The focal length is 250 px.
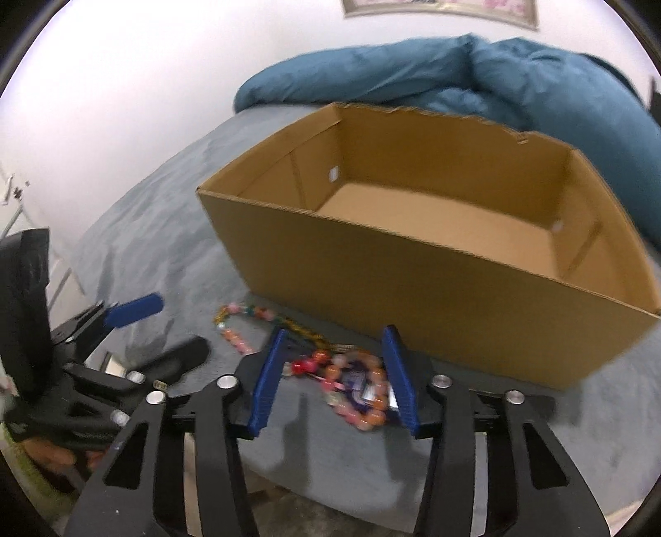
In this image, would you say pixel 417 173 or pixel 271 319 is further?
pixel 417 173

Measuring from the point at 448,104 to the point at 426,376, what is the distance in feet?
2.098

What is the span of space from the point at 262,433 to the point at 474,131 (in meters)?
0.326

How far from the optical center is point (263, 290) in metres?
0.207

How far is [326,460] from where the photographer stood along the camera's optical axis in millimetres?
127

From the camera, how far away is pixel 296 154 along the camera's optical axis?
23.1cm

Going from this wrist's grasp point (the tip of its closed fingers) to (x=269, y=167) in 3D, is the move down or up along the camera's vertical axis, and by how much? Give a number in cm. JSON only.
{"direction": "up", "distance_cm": 12.9}

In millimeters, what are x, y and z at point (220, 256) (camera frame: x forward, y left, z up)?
(266, 133, 18)

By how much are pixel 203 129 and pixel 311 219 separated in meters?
1.659

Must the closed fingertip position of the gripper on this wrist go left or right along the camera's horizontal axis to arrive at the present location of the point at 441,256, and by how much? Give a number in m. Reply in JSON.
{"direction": "right", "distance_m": 0.041}

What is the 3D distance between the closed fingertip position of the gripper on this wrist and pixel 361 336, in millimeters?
58

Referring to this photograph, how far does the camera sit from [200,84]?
105.9 centimetres

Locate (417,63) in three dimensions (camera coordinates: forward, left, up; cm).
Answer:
(43.1, -19.0, 49.5)

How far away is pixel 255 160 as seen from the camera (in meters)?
0.188

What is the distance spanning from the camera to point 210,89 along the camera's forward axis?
44.78 inches

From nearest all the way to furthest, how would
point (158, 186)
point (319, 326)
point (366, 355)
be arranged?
point (366, 355) → point (319, 326) → point (158, 186)

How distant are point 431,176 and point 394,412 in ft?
0.800

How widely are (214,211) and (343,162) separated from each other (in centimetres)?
20.7

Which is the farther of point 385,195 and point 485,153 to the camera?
point 385,195

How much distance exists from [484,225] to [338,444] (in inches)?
9.96

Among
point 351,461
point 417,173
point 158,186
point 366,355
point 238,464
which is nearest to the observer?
point 238,464

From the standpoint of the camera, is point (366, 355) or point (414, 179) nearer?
point (366, 355)

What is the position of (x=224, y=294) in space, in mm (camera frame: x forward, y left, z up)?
(228, 109, -22)

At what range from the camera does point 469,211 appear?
261 mm

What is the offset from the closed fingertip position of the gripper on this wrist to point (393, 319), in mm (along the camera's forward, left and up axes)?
(21, -32, 8)

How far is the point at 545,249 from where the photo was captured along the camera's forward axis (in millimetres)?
209

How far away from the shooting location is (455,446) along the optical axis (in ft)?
0.161
